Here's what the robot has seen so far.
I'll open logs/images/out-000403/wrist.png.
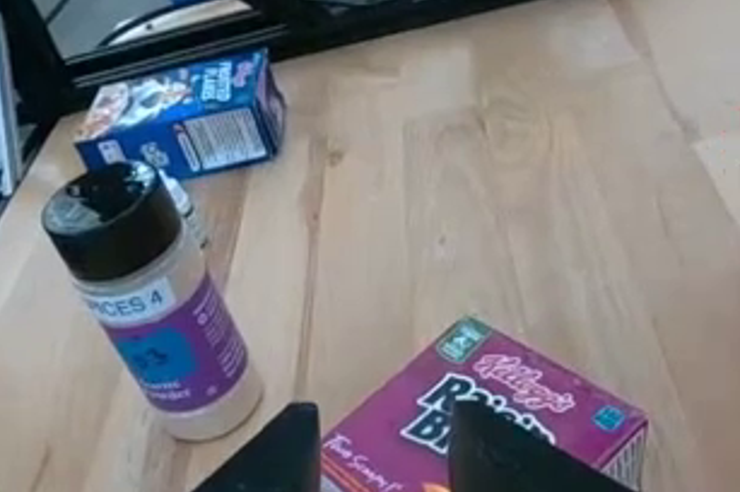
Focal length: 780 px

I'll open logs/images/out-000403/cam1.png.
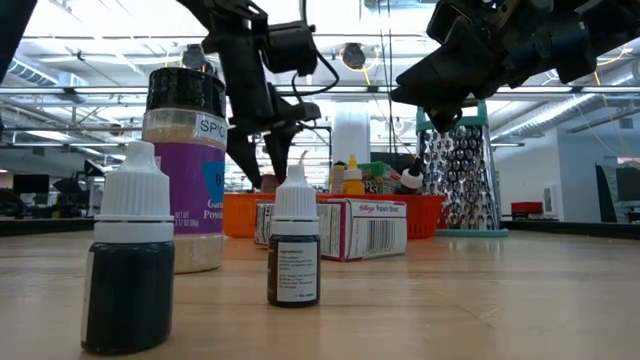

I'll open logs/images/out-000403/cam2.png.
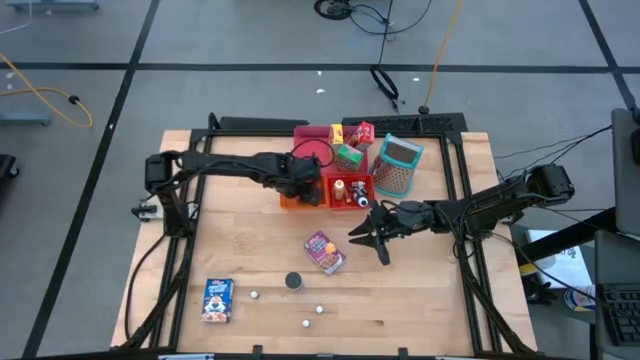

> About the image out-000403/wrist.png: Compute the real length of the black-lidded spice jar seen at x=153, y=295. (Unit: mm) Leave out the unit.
118
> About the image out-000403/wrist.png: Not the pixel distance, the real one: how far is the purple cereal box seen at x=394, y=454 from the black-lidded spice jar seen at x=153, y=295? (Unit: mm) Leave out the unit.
101
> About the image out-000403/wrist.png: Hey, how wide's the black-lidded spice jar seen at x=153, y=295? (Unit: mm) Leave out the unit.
43
